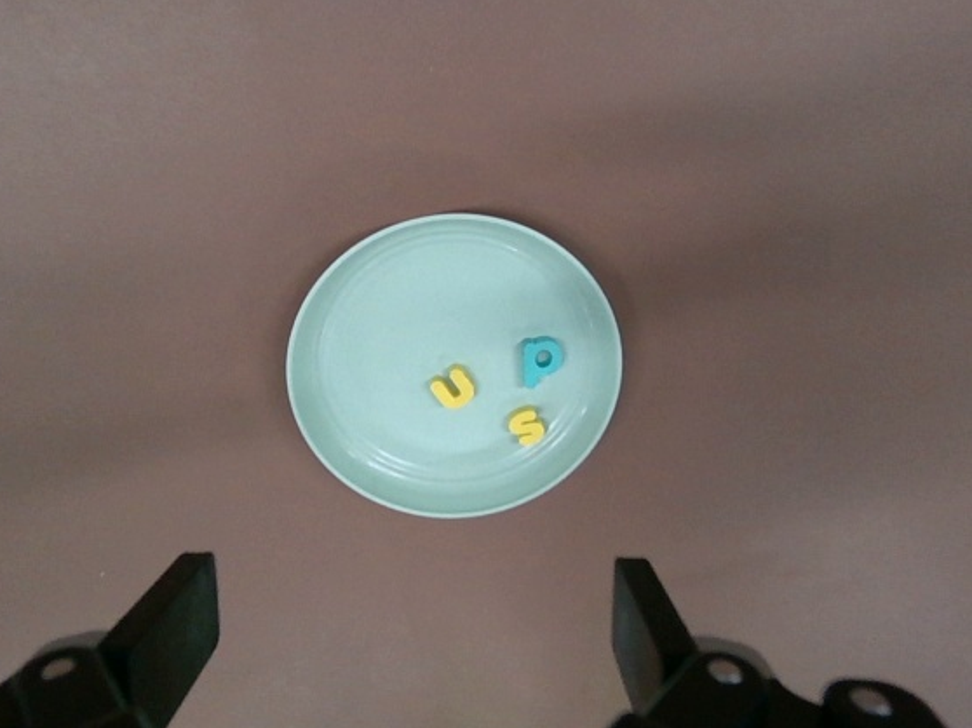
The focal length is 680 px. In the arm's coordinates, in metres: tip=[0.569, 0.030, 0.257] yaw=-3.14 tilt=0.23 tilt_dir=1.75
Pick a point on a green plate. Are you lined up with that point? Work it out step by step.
Green plate: at (436, 293)
Where the gripper would land: (425, 285)
Error right in the image ≈ 0.007 m
Error up in the image ≈ -0.005 m
Image right, in the arm's axes = (cos(yaw), sin(yaw)) = (cos(-3.14), sin(-3.14)) = (-1.000, -0.002)
Image up, in the arm's axes = (-sin(yaw), cos(yaw)) = (0.002, -1.000)
Move = error right * image right + error up * image up = 0.007 * (-1.000, -0.002) + (-0.005) * (0.002, -1.000) = (-0.007, 0.005) m
New position = tip + move = (0.569, 0.030) + (-0.007, 0.005) = (0.562, 0.035) m
Length of the move = sqrt((-0.007)^2 + 0.005^2) = 0.009 m
Lined up (within 0.02 m)? 0.009 < 0.02, so yes
